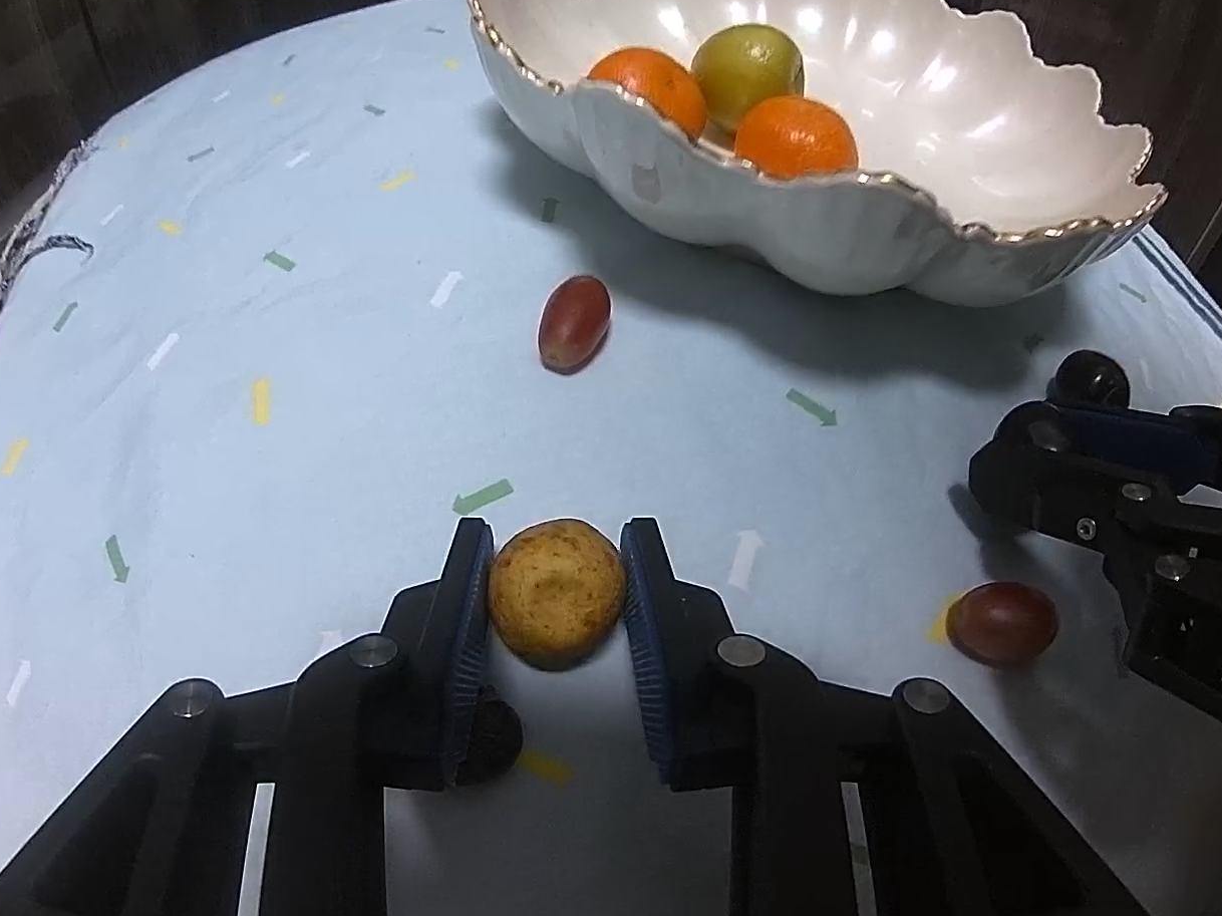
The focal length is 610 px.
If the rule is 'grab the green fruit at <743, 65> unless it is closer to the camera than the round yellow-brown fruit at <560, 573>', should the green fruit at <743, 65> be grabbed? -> yes
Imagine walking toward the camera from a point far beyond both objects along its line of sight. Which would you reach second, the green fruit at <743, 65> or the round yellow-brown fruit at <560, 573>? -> the round yellow-brown fruit
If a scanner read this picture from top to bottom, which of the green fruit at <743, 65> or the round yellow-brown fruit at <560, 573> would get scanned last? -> the round yellow-brown fruit
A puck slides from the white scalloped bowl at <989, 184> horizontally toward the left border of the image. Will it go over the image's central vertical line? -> yes
